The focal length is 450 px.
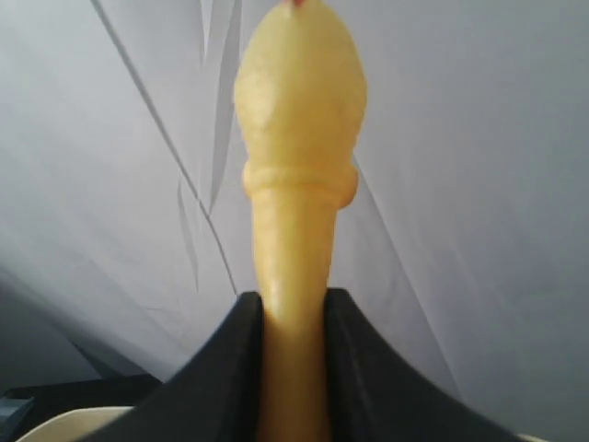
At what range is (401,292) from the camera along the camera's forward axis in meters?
0.400

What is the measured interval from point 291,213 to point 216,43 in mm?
247

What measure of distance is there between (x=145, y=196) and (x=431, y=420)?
39.0 cm

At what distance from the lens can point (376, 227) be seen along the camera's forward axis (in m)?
0.371

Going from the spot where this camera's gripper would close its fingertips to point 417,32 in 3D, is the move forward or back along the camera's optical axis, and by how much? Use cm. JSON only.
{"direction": "forward", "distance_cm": 15.9}

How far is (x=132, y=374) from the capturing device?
0.873m

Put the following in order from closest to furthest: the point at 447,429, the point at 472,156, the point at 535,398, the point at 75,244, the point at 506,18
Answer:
the point at 447,429, the point at 506,18, the point at 472,156, the point at 535,398, the point at 75,244

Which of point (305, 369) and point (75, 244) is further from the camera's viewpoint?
point (75, 244)

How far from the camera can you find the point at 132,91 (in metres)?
0.359

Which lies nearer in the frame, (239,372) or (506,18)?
(239,372)

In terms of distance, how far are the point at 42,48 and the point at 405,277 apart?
0.349 metres

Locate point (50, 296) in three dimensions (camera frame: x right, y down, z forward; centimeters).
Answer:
(-30.5, 11.8, 57.4)

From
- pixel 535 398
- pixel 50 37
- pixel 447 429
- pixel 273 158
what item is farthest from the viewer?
pixel 535 398

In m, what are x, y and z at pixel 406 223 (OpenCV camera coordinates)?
(0.090, 0.017, 0.360)

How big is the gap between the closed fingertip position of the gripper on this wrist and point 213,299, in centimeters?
37.2

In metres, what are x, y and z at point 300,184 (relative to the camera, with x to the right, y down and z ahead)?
(0.002, -0.004, 0.107)

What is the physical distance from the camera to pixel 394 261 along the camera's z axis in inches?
15.13

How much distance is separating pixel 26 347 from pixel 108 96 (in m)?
0.787

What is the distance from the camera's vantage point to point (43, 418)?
0.882 meters

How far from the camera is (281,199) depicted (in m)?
0.107

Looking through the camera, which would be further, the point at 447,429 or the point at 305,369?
the point at 305,369

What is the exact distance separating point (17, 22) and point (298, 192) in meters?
0.355

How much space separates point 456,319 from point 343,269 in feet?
0.348

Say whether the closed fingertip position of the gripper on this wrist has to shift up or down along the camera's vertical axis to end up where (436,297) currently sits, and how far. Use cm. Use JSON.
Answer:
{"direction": "down", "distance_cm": 5.1}

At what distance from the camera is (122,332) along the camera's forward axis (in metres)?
0.571

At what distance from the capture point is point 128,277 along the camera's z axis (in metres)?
0.498

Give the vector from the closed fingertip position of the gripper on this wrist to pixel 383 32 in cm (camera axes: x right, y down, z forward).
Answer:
(5.7, -13.7, 16.5)
